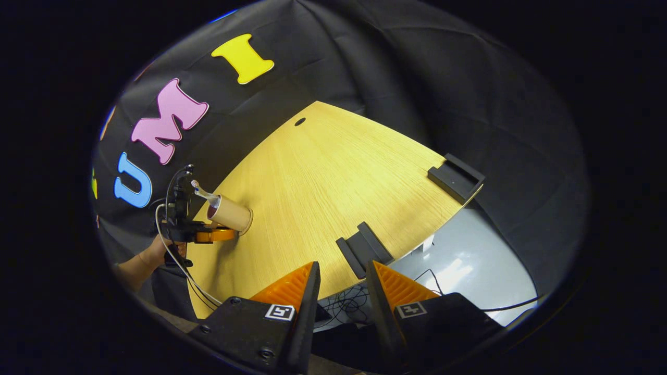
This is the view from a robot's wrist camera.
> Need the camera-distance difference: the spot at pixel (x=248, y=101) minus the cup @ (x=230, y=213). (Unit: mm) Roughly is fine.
about 191 millimetres
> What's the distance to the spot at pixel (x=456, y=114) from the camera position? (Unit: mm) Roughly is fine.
about 339 millimetres
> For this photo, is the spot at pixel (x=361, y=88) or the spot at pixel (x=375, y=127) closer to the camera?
the spot at pixel (x=375, y=127)
